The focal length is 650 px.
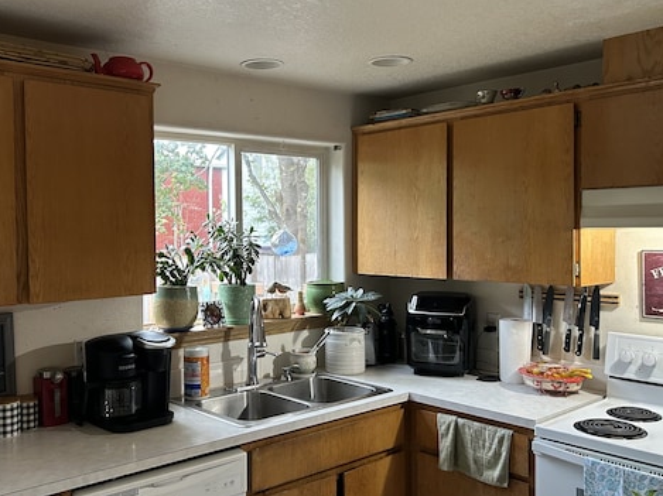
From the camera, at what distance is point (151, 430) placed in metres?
2.21

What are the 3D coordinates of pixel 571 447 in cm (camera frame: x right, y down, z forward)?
(81, 68, 229)

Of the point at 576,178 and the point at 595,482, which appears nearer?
the point at 595,482

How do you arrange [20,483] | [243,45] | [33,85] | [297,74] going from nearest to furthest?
[20,483]
[33,85]
[243,45]
[297,74]

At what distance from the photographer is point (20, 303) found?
6.71 ft

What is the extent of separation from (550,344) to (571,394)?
28cm

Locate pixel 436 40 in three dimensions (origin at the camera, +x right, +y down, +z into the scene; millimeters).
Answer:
(392, -784, 2502)

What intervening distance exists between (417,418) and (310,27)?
1.65 meters

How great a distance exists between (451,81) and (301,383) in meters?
1.62

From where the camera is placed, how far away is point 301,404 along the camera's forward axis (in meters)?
2.72

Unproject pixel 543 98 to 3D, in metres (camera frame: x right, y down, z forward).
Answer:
(0.85, -0.61, 2.71)

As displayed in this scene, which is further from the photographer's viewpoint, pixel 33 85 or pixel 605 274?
pixel 605 274

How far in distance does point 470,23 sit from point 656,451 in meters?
1.53

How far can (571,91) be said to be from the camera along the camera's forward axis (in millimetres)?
2624

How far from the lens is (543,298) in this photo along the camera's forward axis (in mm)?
3042

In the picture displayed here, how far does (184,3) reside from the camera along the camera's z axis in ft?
6.54

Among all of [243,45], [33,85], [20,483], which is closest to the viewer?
[20,483]

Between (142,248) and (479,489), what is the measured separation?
5.26 feet

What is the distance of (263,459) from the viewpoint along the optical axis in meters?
2.30

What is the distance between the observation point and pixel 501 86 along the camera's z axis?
317cm

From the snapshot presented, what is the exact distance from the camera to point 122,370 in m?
2.20

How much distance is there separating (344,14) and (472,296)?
169cm

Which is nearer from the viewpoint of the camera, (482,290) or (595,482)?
(595,482)
